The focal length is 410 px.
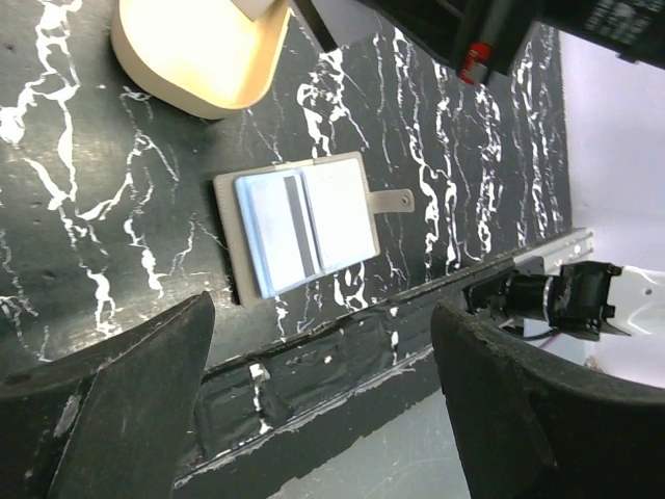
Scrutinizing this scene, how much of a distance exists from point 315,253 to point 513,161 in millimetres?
376

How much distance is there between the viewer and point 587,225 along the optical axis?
2.388ft

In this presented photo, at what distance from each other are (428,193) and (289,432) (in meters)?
0.290

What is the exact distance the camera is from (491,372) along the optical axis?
0.091m

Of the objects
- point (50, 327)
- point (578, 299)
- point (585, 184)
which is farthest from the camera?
point (585, 184)

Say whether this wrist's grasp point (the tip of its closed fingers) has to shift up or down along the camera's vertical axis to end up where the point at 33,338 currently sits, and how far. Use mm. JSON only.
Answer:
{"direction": "down", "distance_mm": 33}

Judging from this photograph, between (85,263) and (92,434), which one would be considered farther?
(85,263)

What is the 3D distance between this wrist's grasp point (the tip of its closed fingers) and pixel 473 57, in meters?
0.119

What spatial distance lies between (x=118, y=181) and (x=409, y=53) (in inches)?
12.97

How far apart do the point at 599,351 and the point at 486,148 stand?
1.636ft

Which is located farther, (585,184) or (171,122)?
(585,184)

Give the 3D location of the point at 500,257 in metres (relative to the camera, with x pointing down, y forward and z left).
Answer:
(0.006, 0.558, -0.241)

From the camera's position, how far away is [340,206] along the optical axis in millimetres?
370

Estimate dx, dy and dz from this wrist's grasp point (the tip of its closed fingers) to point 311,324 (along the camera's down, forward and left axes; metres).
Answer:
(0.046, 0.218, 0.010)

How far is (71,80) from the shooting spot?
0.251 metres

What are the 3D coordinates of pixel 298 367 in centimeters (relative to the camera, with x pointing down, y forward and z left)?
(10.3, 36.4, 2.3)

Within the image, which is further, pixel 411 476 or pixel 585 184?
pixel 585 184

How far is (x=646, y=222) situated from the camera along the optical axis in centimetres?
65.6

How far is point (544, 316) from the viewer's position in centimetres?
50.7

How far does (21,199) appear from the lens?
23.7 cm

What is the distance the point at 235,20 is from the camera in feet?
1.020

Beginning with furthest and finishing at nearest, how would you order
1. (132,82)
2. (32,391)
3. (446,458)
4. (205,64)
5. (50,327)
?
(446,458), (205,64), (132,82), (50,327), (32,391)

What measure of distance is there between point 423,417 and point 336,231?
0.831 ft

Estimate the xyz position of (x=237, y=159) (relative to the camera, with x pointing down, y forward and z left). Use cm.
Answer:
(-7.3, 32.0, 6.9)

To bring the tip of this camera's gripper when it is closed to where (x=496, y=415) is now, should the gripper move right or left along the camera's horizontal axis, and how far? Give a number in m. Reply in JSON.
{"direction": "right", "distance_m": 0.040}

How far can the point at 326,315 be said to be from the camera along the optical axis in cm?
37.8

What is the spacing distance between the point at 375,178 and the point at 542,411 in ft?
1.171
